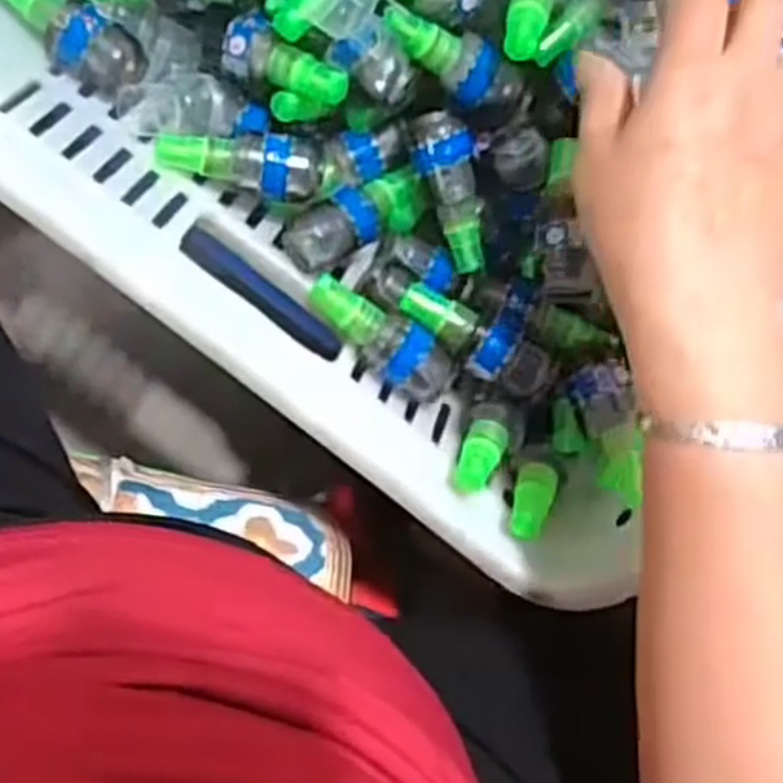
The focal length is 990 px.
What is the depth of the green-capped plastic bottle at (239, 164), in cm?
45.6
